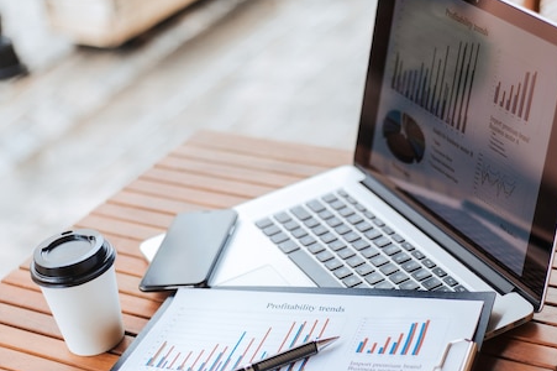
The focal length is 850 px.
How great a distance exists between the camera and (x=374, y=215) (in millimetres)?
981

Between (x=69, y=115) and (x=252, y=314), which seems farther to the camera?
(x=69, y=115)

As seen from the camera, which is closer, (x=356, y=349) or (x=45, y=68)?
(x=356, y=349)

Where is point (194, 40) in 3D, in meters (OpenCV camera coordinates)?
(-0.30, -0.52, 3.08)

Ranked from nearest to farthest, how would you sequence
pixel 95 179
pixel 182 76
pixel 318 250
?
1. pixel 318 250
2. pixel 95 179
3. pixel 182 76

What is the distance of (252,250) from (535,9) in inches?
38.9

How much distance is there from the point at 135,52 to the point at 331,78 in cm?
74

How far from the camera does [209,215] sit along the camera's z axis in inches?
40.4

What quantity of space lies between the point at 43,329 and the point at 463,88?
0.51 m

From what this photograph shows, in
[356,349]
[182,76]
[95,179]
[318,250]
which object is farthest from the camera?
[182,76]

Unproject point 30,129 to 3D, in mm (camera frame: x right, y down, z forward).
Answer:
(-748, -169, 2598)

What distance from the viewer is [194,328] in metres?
0.84

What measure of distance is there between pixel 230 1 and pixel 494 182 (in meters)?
2.65

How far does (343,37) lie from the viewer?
3.01m

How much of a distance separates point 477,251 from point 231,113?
1785 mm

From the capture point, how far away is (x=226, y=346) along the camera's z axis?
812 mm

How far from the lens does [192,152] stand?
1.24 metres

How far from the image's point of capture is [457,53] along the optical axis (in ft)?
2.84

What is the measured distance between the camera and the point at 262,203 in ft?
3.45

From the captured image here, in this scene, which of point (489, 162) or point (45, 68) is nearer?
point (489, 162)

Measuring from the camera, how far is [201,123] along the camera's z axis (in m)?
2.55

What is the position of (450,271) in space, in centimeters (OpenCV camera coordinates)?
(18, 9, 87)

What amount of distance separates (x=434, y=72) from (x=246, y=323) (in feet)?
1.09
